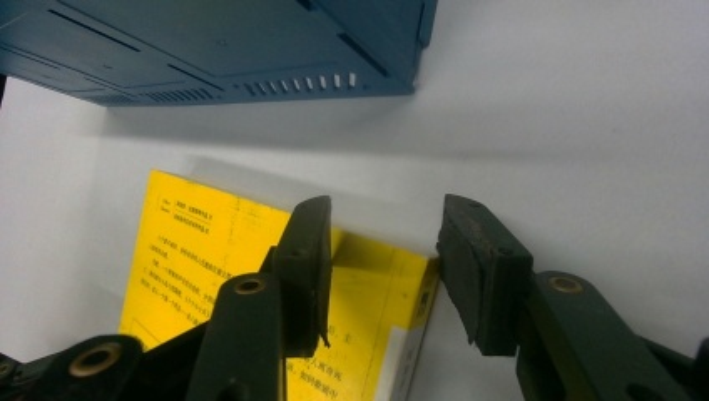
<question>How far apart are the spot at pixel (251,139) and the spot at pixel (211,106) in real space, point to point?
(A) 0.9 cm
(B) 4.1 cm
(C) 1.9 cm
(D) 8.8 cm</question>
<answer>(B)</answer>
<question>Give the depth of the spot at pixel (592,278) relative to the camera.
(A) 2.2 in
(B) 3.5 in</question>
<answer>(B)</answer>
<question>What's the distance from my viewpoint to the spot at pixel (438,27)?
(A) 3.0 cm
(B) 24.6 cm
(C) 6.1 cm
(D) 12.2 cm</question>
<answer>(D)</answer>
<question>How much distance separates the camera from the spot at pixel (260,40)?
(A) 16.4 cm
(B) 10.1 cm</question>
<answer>(B)</answer>
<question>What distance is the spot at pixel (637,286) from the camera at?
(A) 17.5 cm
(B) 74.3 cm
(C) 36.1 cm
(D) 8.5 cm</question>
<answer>(D)</answer>
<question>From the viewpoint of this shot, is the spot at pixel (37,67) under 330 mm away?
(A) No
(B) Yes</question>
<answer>(B)</answer>
